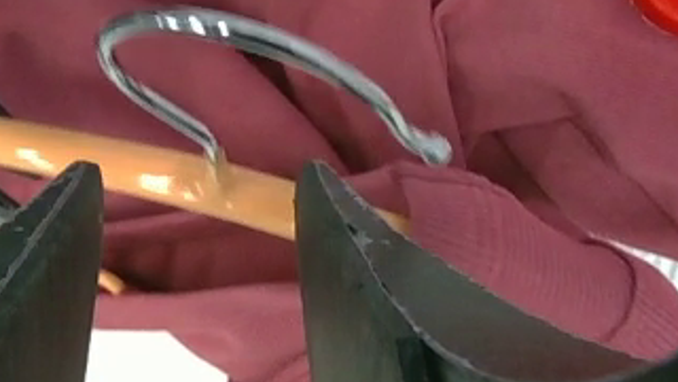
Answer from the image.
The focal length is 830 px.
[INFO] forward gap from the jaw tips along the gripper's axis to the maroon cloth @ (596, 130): 6.2 centimeters
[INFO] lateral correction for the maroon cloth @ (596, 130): Right
